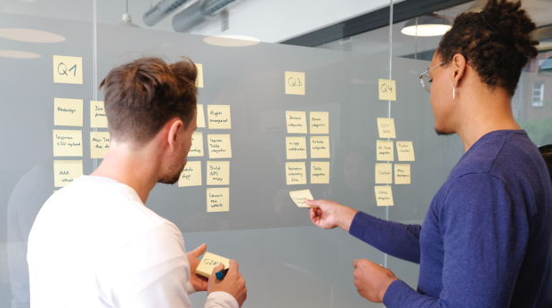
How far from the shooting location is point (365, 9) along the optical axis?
2.22 m

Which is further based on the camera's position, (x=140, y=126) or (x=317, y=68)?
(x=317, y=68)

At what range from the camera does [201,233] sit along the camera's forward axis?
183 centimetres

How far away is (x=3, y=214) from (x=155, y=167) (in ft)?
3.00

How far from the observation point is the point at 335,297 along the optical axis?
7.02 ft

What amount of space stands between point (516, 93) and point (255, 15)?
1.93 m

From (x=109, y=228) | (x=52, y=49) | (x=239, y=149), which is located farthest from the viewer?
(x=239, y=149)

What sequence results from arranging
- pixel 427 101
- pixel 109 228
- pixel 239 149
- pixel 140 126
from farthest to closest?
pixel 427 101
pixel 239 149
pixel 140 126
pixel 109 228

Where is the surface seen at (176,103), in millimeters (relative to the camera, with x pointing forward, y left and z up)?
(1003, 250, 127)

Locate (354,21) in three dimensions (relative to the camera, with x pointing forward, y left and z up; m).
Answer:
(2.18, -0.43, 0.72)

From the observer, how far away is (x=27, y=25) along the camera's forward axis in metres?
1.53

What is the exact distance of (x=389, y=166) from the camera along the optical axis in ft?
7.43

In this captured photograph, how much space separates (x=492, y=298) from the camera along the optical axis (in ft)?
2.72

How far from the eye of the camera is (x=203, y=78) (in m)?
1.81

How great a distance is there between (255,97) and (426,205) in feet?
4.07

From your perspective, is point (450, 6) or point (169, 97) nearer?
point (169, 97)

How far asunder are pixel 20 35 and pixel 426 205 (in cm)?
220

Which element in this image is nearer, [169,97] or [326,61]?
[169,97]

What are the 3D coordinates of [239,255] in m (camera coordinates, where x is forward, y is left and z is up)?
(1.91, 0.17, -0.48)

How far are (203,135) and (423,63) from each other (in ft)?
4.56

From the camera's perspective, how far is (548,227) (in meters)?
0.94

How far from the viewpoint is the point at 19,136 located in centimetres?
153

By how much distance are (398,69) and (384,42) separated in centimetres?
18
